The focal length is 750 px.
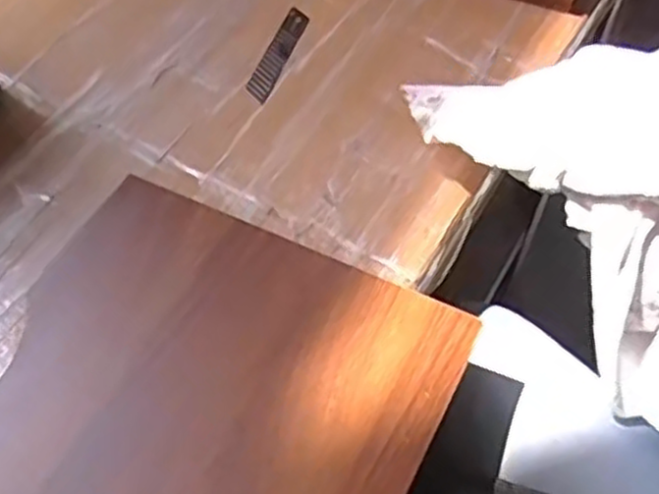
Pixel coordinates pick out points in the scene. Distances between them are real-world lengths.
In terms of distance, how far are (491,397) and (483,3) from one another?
306 mm

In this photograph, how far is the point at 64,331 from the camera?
416mm

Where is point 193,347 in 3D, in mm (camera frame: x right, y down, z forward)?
(-77, 57, 419)

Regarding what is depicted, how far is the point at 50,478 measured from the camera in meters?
0.367

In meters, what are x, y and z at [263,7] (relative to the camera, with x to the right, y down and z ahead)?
(-0.052, -0.187, 0.593)

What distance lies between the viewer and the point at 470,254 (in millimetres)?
571

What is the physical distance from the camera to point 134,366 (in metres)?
0.409

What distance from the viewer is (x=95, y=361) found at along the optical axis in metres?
0.409

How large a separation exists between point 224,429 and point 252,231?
0.121 meters

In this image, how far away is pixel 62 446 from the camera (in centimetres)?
37.9

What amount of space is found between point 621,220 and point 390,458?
7.13 inches

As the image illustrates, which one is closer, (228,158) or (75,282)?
(75,282)

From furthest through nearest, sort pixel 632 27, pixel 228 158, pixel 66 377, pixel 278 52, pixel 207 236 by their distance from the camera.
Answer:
pixel 632 27
pixel 278 52
pixel 228 158
pixel 207 236
pixel 66 377

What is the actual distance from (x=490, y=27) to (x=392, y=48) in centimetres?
8.3

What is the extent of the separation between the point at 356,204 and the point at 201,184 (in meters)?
0.101

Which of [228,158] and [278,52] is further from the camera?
[278,52]

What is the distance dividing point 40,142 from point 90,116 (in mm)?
39

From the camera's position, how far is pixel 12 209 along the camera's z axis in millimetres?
467

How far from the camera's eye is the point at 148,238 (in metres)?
0.449

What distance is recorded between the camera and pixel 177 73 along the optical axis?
54.7 centimetres

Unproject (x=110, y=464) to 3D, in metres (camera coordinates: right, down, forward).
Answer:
(-0.112, 0.111, 0.375)

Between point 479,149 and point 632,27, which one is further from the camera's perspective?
point 632,27

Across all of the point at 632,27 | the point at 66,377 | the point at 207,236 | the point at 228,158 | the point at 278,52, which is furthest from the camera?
the point at 632,27
